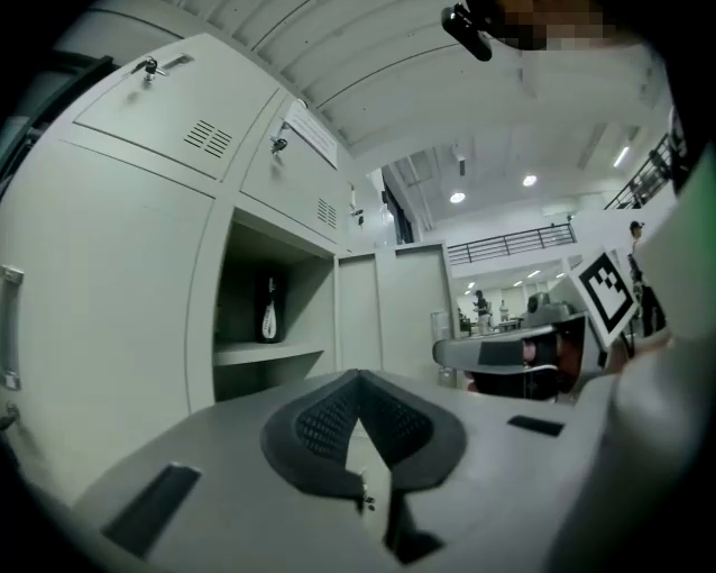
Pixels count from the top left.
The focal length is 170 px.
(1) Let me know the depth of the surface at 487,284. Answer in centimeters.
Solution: About 506.5 cm from the camera.
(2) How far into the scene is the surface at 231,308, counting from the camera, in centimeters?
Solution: Estimated at 47.9 cm.
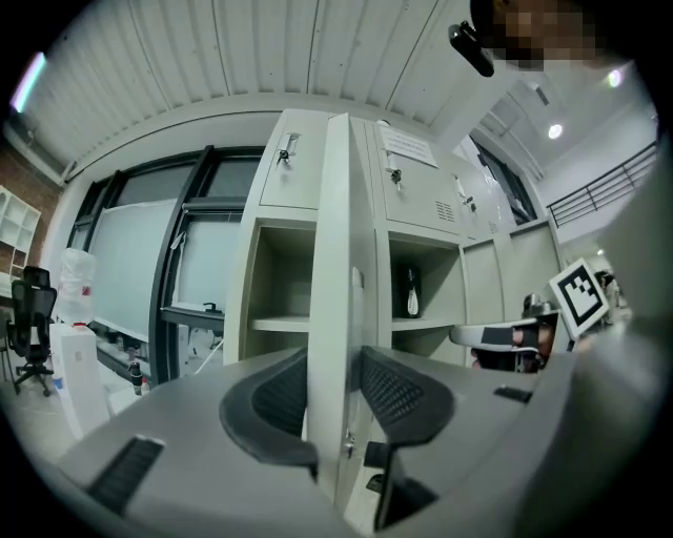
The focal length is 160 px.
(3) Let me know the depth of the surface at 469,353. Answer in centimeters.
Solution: About 32.2 cm from the camera.
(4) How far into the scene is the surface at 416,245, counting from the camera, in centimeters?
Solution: Estimated at 48.7 cm.
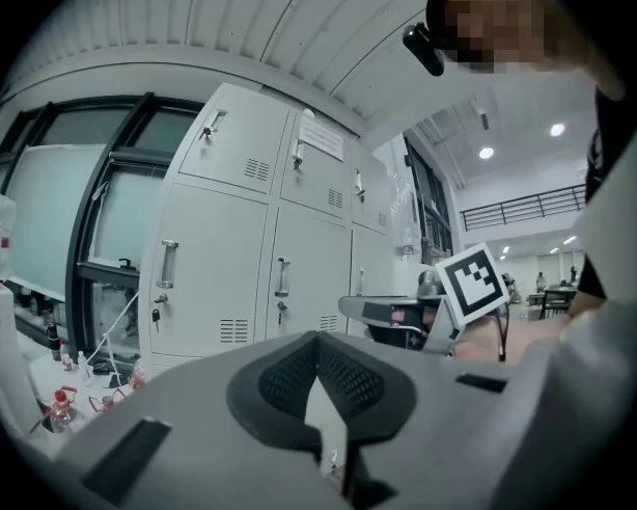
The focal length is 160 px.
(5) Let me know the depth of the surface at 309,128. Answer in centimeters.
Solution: About 53.7 cm from the camera.
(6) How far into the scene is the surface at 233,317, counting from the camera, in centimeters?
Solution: Estimated at 34.6 cm.
